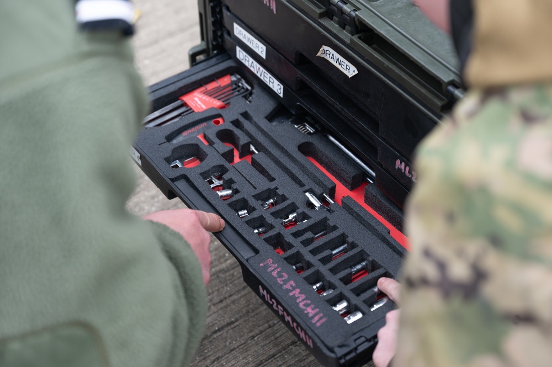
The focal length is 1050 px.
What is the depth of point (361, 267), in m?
1.347
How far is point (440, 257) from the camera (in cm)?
89.3
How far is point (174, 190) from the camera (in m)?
1.419
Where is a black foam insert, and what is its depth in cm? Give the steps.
Location: (288, 197)
Endpoints: (174, 84), (383, 316)
Size in the image = sqrt((383 - 174)**2 + (316 - 84)**2) = 312 px
Actual size ~ 42.2 cm
Distance from the camera = focal length * actual size / size in the image = 1050 * 42.2 / 312 = 142.0 cm
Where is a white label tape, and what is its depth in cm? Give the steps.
Location: (260, 71)
Endpoints: (235, 49), (283, 93)
Size in the image = sqrt((283 - 235)**2 + (93 - 49)**2) = 65 px
Actual size ~ 9.7 cm
Distance from the camera = focal length * actual size / size in the image = 1050 * 9.7 / 65 = 156.7 cm
